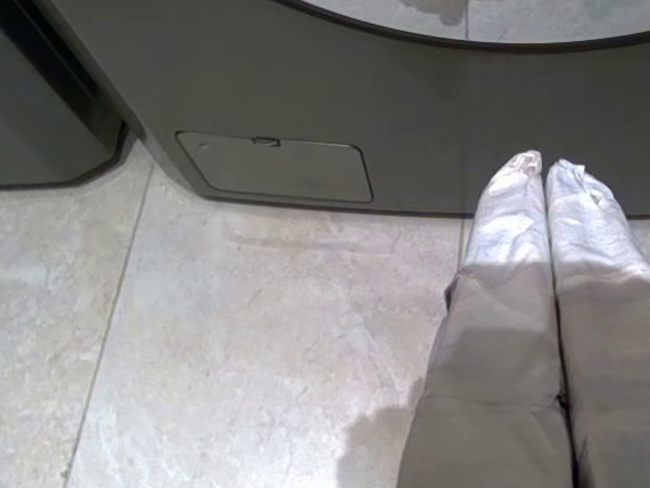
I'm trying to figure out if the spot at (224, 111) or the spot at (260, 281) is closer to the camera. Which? The spot at (224, 111)
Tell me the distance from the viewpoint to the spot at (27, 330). 81.7 cm
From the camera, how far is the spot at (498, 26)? 47.0 cm
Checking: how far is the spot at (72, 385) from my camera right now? 78.6 cm
